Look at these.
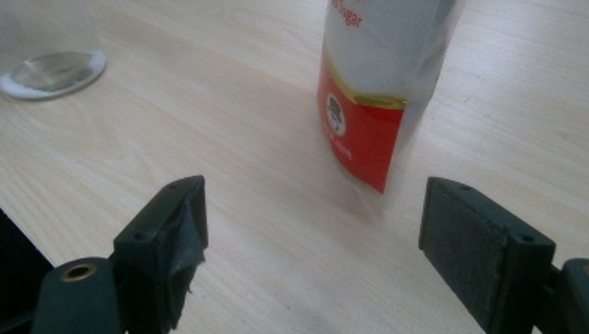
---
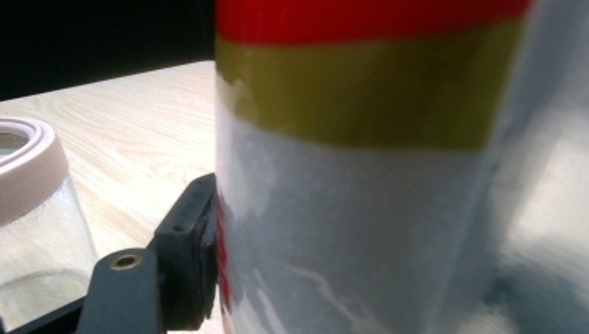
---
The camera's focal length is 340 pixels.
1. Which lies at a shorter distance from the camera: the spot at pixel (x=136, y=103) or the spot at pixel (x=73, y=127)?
the spot at pixel (x=73, y=127)
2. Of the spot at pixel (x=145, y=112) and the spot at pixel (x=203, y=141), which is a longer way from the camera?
the spot at pixel (x=145, y=112)
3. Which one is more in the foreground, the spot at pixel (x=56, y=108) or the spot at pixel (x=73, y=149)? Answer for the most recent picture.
the spot at pixel (x=73, y=149)
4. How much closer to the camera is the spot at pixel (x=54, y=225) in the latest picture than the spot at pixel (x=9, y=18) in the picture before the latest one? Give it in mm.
82 millimeters
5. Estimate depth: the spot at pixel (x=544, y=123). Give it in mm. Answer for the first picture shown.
240 millimeters
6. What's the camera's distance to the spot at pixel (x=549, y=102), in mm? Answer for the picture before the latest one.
256 millimeters
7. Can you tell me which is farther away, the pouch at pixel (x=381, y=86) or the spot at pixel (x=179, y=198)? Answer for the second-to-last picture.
the pouch at pixel (x=381, y=86)
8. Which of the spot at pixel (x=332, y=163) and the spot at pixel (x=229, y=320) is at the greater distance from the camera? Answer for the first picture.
the spot at pixel (x=332, y=163)
